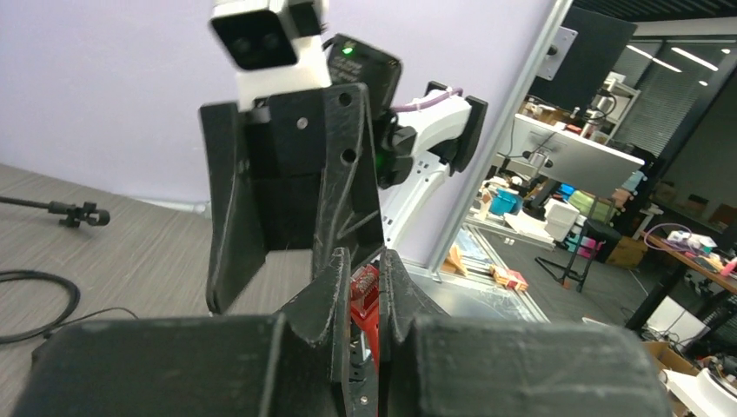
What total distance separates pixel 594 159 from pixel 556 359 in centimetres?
116.4

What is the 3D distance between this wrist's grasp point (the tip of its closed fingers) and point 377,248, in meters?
0.077

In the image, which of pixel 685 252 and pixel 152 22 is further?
pixel 685 252

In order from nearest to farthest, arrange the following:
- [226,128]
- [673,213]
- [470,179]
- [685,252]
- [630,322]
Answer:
[226,128] → [470,179] → [685,252] → [630,322] → [673,213]

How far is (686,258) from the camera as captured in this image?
8.082 feet

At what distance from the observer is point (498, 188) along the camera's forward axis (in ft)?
4.676

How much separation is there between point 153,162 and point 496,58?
2.444 ft

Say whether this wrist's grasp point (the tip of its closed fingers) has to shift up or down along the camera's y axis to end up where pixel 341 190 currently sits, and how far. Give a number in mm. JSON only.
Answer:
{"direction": "up", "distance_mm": 28}

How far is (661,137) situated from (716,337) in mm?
2504

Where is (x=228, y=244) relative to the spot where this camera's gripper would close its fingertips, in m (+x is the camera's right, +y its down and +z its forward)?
(-0.067, -0.001, 0.038)

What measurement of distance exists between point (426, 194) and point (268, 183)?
368 millimetres

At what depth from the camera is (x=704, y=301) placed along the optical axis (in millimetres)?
3001

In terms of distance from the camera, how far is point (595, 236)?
411.3 centimetres

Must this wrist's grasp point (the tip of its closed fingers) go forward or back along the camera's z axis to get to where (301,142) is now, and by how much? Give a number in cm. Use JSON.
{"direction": "forward", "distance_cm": 7.6}

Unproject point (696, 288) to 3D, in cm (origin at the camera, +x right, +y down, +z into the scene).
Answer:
(277.0, 65.6, 313.2)

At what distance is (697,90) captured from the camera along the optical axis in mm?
4151

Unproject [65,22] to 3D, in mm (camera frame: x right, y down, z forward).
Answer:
(-542, -339, 666)

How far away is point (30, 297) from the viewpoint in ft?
1.566

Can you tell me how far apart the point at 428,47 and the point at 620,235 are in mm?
4386

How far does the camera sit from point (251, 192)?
8.99 inches

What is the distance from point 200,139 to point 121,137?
15.5 centimetres

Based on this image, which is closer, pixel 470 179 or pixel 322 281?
pixel 322 281

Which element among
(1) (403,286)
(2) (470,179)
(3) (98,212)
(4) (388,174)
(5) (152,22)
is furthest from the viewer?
(2) (470,179)

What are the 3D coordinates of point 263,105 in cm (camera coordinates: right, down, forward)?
(-6.4, -6.5, 22.9)

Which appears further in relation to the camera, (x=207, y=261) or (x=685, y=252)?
(x=685, y=252)

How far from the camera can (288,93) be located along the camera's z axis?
21.8 centimetres

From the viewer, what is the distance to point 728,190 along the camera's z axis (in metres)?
3.936
